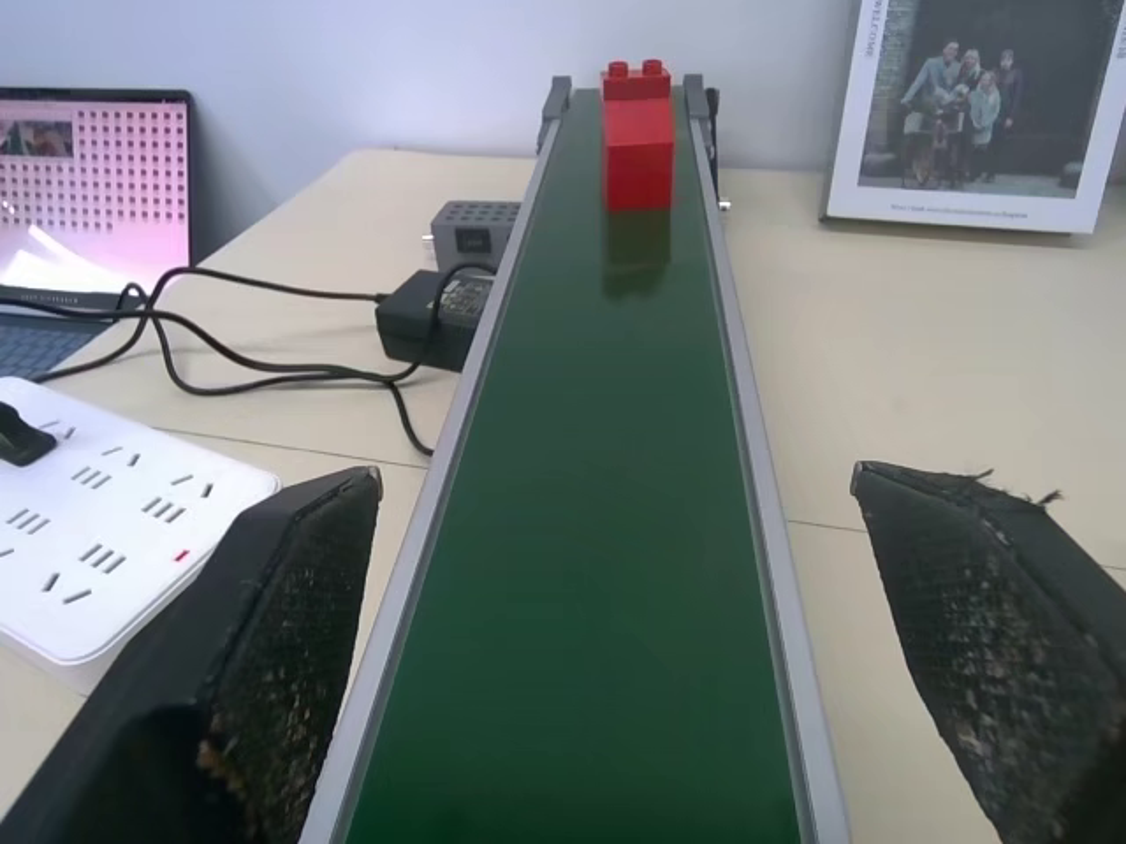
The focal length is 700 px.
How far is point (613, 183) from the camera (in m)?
0.335
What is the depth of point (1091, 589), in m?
0.062
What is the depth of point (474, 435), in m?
0.201
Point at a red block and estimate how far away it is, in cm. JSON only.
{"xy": [639, 130], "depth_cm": 33.3}
